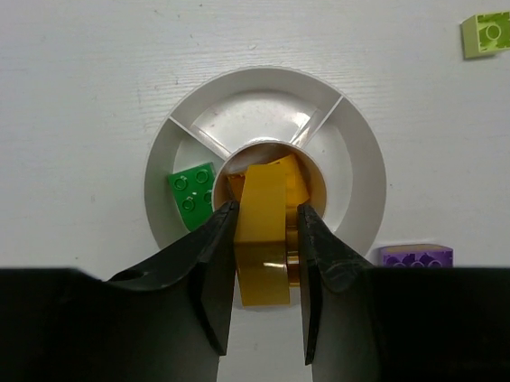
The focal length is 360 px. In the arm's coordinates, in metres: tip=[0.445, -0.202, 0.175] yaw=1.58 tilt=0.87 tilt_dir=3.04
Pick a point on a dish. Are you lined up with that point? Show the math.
Dish: at (360, 167)
Where the gripper would land if lowered vertically: (269, 210)
Error right in the picture ~ 0.073 m
Error up in the picture ~ 0.016 m
Picture right, in the arm's axes = (cos(yaw), sin(yaw)) = (cos(1.58), sin(1.58)) = (-0.009, 1.000)
Picture up, in the arm's axes = (-sin(yaw), cos(yaw)) = (-1.000, -0.009)
Move = error right * picture right + error up * picture up = 0.073 * (-0.009, 1.000) + 0.016 * (-1.000, -0.009) = (-0.017, 0.073) m
New position = tip + move = (0.445, -0.202) + (-0.017, 0.073) = (0.428, -0.129) m
Distance to move = sqrt((-0.017)**2 + 0.073**2) = 0.075 m
Lined up (within 0.02 m)? 0.075 >= 0.02, so no
